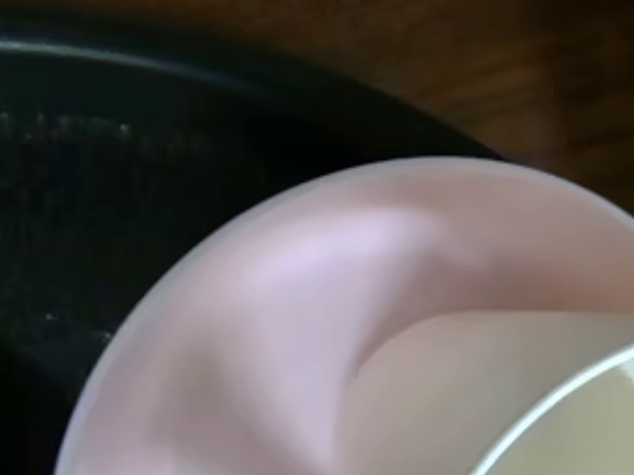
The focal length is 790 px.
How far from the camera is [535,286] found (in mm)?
151

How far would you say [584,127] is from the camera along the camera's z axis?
18.0 centimetres

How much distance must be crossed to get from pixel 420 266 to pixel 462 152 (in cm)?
2.5

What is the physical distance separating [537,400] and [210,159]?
9.8 centimetres

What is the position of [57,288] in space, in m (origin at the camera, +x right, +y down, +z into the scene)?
(-0.050, 0.010, 0.161)

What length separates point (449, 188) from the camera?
14.3 centimetres

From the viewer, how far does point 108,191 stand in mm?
161

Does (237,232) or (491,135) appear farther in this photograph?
(491,135)

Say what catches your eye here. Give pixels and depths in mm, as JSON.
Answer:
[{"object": "pale cream bowl", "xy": [213, 432], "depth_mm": 149}]

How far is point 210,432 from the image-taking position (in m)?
0.149

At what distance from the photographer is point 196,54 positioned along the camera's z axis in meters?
0.149

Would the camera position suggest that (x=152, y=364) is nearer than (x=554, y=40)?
Yes

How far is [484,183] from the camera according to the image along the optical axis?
0.141 metres

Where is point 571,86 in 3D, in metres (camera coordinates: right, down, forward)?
(0.059, -0.034, 0.180)

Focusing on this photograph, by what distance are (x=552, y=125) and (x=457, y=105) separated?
23 mm

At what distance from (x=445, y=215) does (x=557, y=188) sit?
21 millimetres

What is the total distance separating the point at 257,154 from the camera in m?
0.164

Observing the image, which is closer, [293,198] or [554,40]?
[293,198]
